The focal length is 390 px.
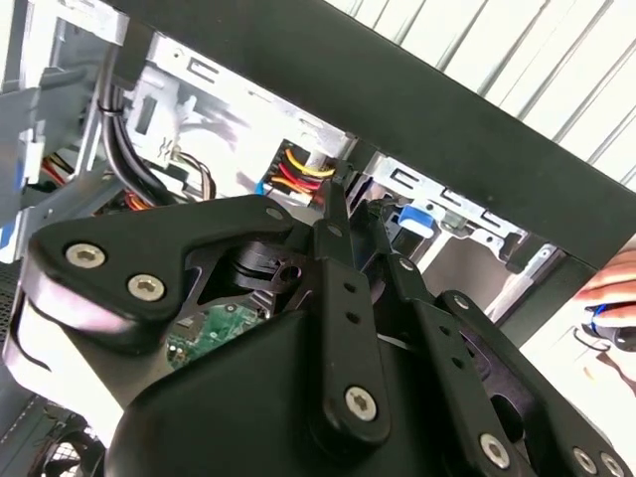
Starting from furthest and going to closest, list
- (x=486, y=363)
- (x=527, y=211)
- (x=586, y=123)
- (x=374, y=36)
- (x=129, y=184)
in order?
(x=586, y=123), (x=129, y=184), (x=527, y=211), (x=374, y=36), (x=486, y=363)

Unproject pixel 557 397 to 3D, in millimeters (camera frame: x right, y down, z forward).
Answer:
(59, 39, 95)

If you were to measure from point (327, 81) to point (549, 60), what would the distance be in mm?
248

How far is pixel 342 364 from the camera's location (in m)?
0.069

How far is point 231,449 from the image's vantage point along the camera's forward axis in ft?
0.180

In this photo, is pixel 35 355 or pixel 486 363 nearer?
pixel 35 355

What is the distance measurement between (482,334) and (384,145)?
0.267 feet

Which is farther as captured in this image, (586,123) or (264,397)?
(586,123)

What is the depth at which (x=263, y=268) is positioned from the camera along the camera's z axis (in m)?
0.114

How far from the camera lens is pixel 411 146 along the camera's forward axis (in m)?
0.156

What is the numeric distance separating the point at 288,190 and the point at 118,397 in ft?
0.439

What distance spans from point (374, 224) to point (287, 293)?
0.053 m

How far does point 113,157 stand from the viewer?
0.206 metres

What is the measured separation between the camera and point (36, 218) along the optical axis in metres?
0.200

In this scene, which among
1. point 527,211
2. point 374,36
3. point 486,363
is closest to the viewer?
point 486,363

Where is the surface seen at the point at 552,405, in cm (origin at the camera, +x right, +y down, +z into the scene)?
(5.5, 4.0, 9.1)

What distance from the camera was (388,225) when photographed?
19.5 centimetres

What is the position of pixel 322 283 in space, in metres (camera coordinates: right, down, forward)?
(0.001, 0.011, 0.090)

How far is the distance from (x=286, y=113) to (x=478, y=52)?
21.8cm

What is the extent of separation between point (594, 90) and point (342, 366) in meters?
0.356

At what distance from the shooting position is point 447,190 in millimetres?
169

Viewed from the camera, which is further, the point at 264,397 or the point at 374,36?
the point at 374,36

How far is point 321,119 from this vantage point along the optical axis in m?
0.153
